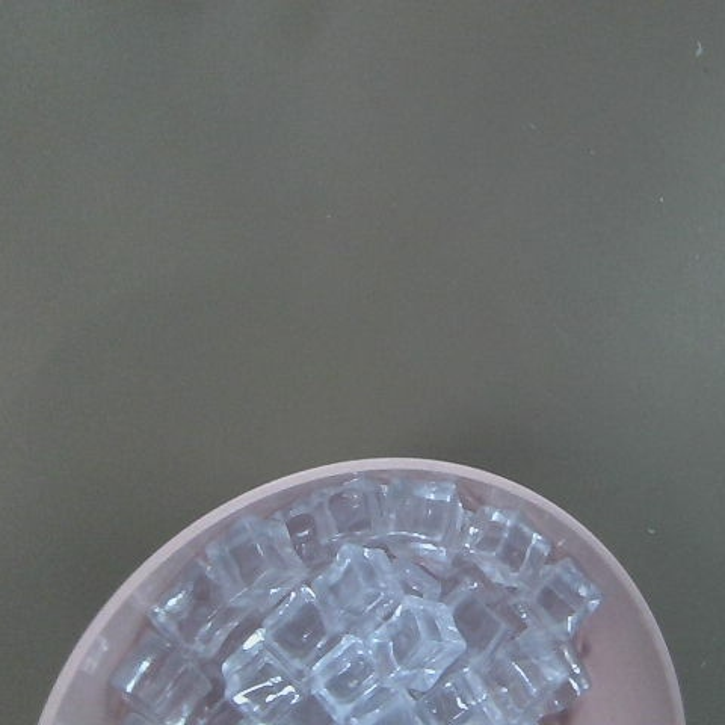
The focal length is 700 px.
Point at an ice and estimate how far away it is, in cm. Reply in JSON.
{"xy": [419, 642], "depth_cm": 23.7}
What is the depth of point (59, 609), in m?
0.28
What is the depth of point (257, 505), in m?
0.22
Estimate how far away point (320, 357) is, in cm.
30.7
